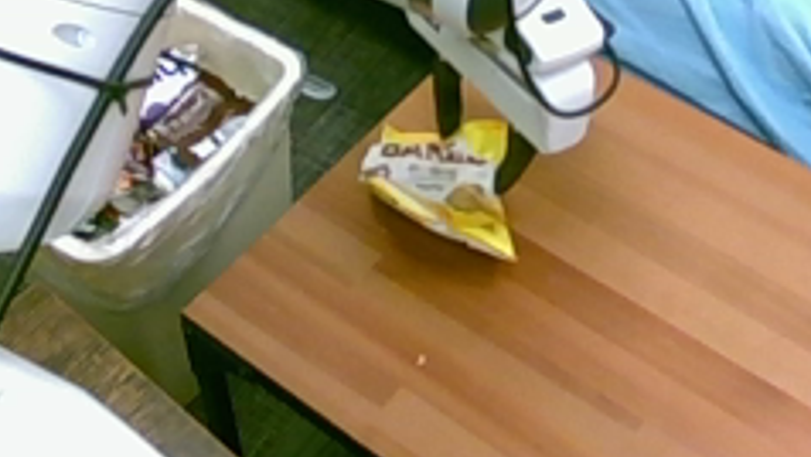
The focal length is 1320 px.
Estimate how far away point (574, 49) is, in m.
0.980
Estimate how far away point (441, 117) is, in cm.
116.5
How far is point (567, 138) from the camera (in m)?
1.021
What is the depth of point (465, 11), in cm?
88.4
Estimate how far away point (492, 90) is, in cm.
106.2
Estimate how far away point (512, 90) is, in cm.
103.7
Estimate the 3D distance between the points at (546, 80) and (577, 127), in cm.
5.8
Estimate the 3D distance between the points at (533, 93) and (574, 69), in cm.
4.0
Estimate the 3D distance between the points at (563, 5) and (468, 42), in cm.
10.2
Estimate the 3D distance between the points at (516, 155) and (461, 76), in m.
0.098
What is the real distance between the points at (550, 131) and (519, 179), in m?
0.118
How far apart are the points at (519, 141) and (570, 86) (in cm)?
9.0
